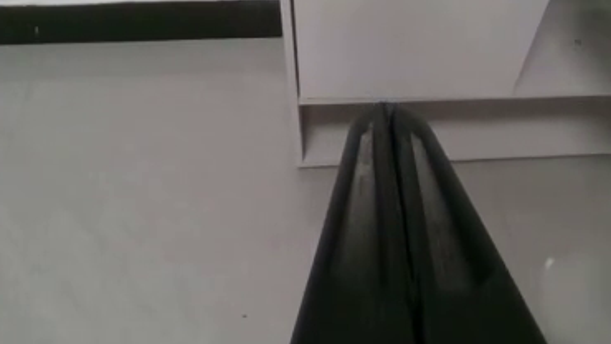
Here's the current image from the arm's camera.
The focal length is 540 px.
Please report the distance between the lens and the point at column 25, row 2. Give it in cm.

70.5

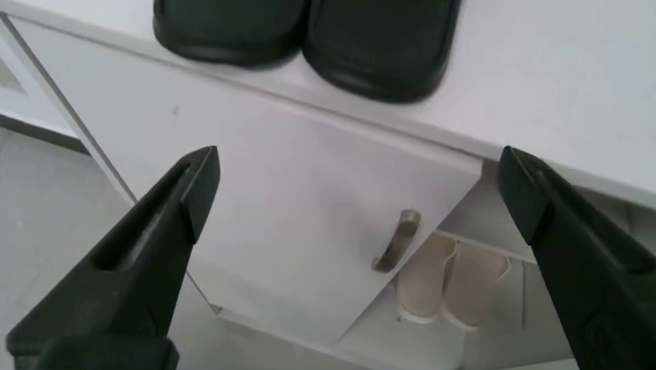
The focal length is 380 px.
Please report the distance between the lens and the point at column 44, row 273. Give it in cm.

81.3

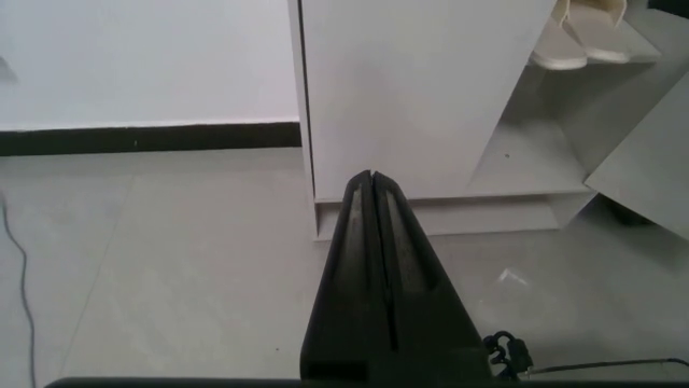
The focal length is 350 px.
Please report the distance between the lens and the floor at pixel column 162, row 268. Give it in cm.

56.9

